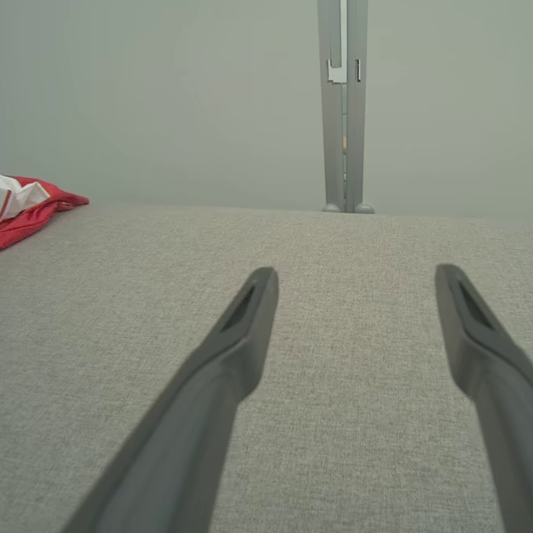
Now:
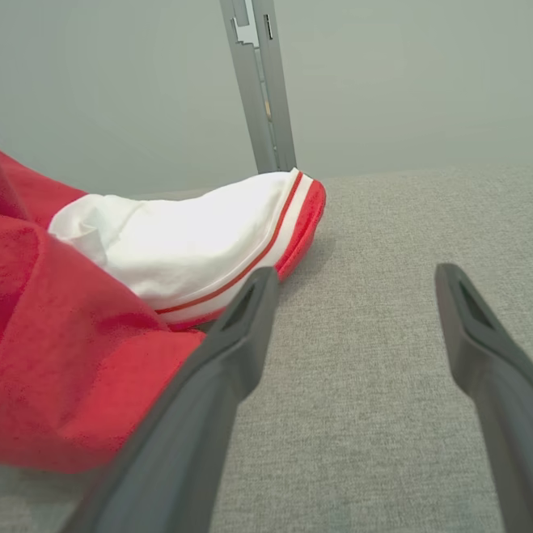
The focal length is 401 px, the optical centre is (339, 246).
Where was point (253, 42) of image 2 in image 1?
[342, 81]
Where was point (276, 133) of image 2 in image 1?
[348, 166]
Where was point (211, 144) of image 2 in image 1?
[287, 168]
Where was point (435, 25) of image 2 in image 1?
[514, 84]
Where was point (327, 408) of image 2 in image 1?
[402, 425]
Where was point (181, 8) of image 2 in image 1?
[283, 46]
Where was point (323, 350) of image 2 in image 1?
[399, 374]
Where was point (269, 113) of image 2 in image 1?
[345, 147]
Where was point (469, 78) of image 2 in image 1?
out of view
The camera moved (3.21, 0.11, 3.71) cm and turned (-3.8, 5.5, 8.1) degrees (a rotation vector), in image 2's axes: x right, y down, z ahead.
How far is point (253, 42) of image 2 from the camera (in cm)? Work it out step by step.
In image 1: (342, 81)
Lens distortion: small
With the camera's turn undone = (342, 81) rotated by (3.8, -5.5, -8.1) degrees = (277, 52)
Shift in x = 277 - 253 = 24 px
Pixels from centre = 277 - 339 = -62 px
Depth = (focal length * move right - pixels from centre * move ahead) / shift = (401 * 3.21 - (-62) * 3.71) / 24 = (1287.21 - (-230.02)) / 24 = 1517.23 / 24 = 63.2 cm
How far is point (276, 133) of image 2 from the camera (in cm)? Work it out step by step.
In image 1: (348, 166)
Lens distortion: small
With the camera's turn undone = (348, 166) rotated by (3.8, -5.5, -8.1) degrees = (296, 140)
Shift in x = 296 - 276 = 20 px
Pixels from centre = 296 - 339 = -43 px
Depth = (focal length * move right - pixels from centre * move ahead) / shift = (401 * 3.21 - (-43) * 3.71) / 20 = (1287.21 - (-159.53)) / 20 = 1446.74 / 20 = 72.3 cm
